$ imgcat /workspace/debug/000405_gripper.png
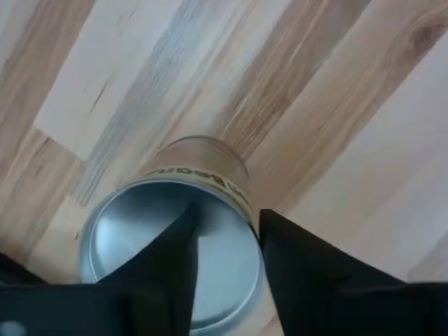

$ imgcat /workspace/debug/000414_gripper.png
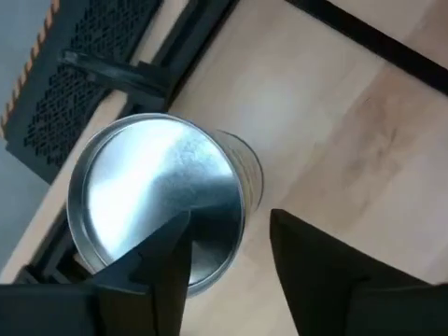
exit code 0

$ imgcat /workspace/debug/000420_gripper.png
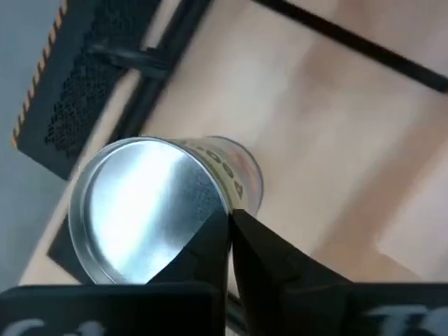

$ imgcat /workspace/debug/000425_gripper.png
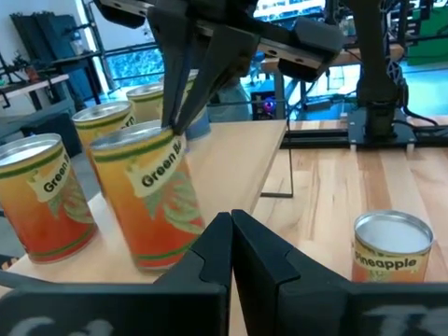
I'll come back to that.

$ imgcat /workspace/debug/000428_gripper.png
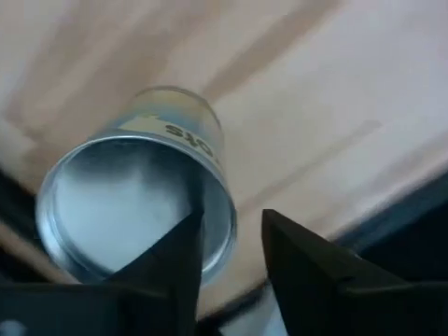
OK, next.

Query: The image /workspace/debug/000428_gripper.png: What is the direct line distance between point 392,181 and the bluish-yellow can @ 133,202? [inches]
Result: 7.1 in
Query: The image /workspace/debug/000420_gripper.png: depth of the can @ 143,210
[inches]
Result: 4.7 in
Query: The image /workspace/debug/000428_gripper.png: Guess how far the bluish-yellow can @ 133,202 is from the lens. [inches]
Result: 4.5 in
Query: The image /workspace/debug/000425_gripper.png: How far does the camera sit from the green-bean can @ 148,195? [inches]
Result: 8.2 in
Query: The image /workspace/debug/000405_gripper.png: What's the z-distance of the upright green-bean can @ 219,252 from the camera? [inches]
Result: 4.1 in
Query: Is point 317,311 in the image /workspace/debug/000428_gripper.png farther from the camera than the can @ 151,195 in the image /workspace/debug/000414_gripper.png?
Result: No
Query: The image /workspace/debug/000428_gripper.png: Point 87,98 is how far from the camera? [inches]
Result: 7.0 in
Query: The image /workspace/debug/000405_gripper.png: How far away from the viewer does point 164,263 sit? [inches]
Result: 2.6 in
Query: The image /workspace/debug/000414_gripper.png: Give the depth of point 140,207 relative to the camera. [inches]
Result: 4.4 in
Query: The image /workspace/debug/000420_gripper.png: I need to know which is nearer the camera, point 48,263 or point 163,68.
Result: Point 163,68
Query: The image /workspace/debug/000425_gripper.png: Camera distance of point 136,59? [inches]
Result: 180.5 in
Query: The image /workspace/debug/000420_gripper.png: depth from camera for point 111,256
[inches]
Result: 4.8 in
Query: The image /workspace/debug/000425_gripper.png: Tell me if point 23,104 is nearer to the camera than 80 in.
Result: No
